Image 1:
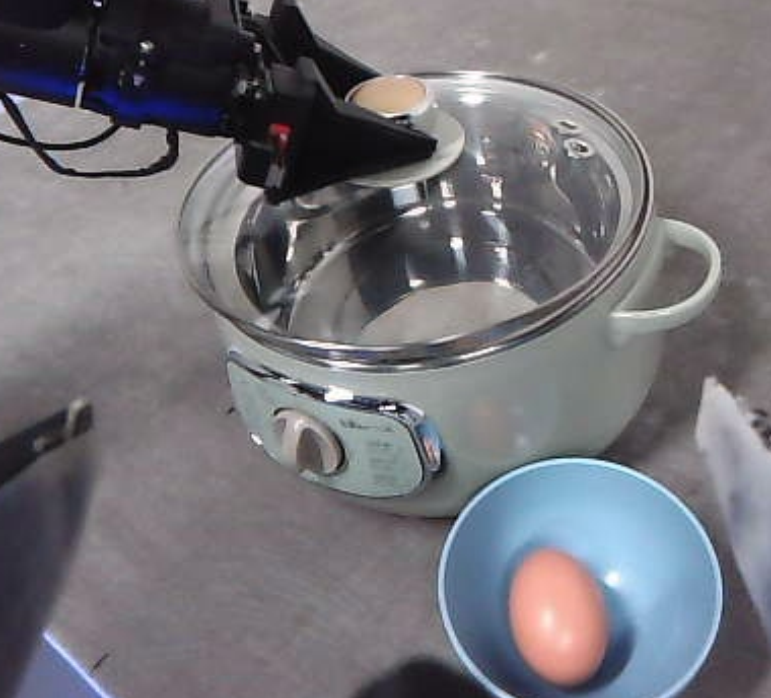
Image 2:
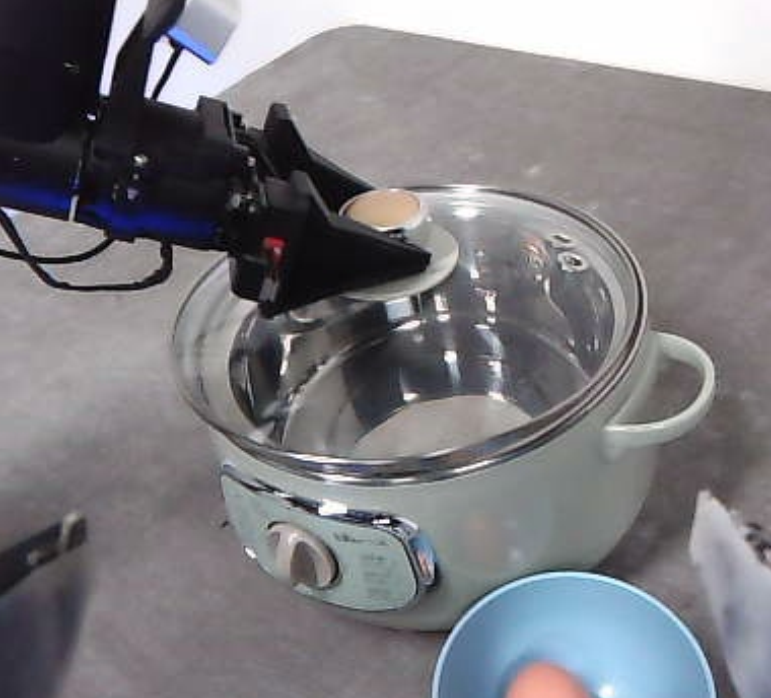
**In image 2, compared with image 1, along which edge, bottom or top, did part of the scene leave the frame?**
bottom

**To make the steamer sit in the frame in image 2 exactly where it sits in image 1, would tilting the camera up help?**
no

